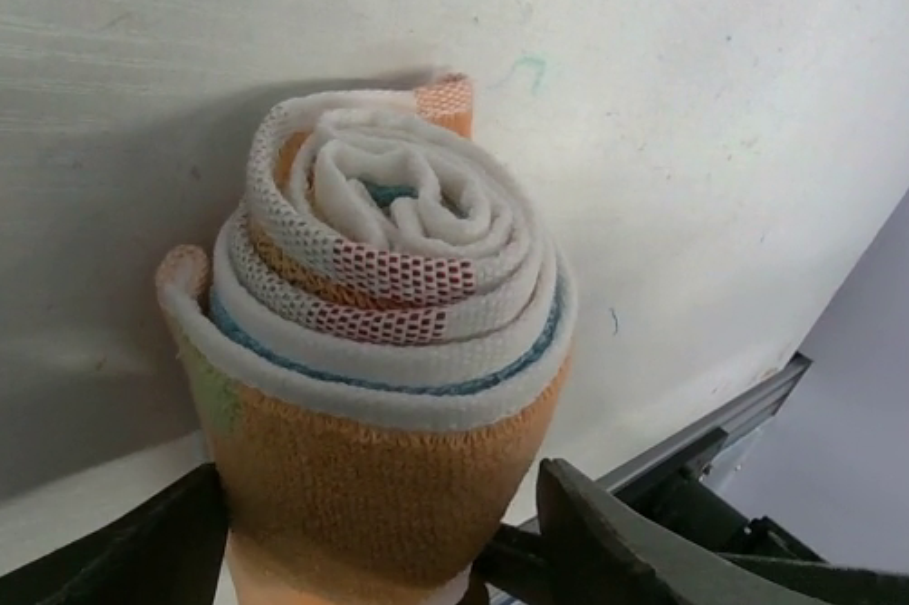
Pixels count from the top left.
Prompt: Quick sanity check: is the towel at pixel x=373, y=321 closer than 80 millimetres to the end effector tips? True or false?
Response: True.

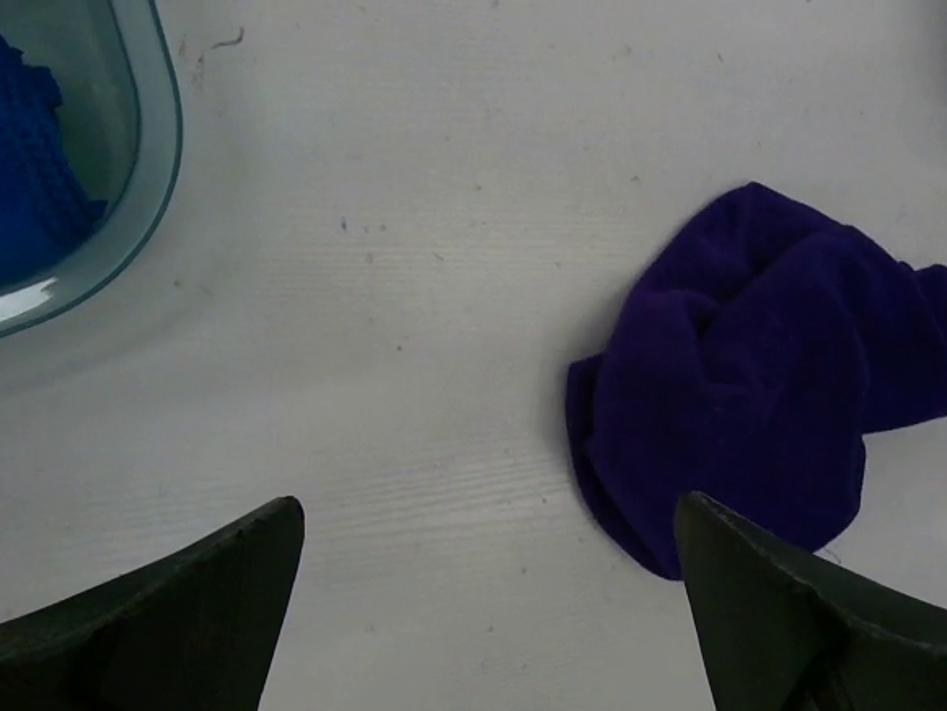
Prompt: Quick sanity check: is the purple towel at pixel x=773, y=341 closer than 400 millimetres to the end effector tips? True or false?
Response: True.

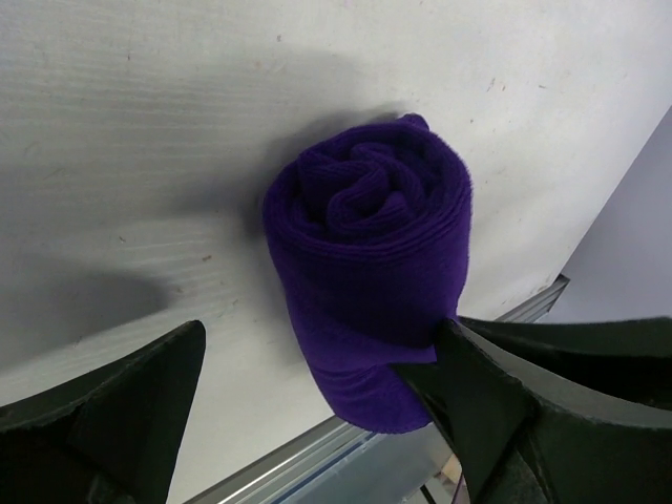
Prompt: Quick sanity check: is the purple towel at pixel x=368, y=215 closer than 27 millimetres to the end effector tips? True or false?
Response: False.

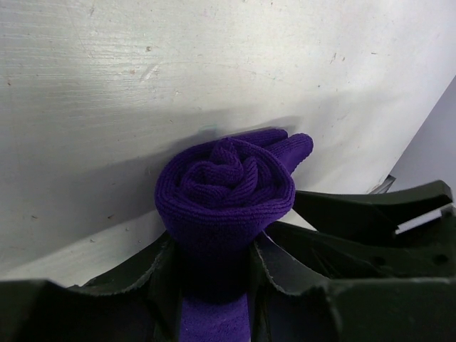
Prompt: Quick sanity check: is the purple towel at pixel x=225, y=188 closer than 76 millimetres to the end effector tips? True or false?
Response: True.

